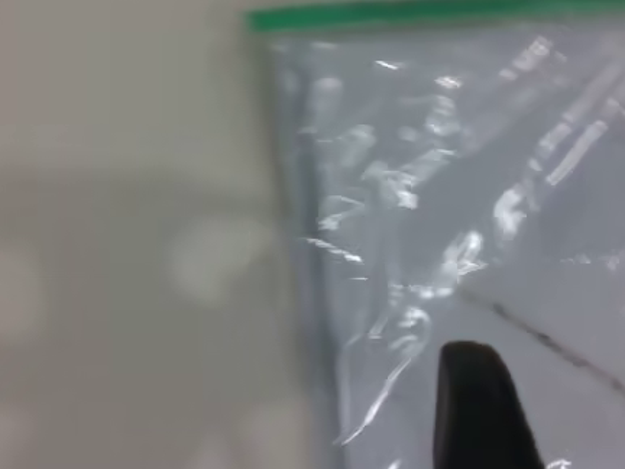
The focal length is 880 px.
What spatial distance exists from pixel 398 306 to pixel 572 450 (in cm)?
10.8

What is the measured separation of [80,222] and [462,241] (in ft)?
0.534

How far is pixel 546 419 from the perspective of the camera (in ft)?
1.352

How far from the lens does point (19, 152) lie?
353mm

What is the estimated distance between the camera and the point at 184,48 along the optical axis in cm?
36.5

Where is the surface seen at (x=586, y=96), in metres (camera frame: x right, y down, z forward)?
(0.122, -0.062, 0.396)

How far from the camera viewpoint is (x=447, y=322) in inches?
15.65

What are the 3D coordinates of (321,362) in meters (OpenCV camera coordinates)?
(0.004, 0.057, 0.393)

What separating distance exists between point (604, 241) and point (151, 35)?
0.222 m

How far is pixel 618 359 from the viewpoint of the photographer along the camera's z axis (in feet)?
1.372

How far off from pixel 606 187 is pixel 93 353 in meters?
0.238

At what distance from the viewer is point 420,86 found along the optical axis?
0.377 metres

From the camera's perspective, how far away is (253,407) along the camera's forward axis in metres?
0.387

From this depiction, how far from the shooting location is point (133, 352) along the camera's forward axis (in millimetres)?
366

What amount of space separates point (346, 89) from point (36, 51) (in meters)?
0.126

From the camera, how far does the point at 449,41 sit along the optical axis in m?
0.380

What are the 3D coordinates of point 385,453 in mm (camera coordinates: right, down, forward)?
(33, 98, 402)

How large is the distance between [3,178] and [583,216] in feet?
0.828
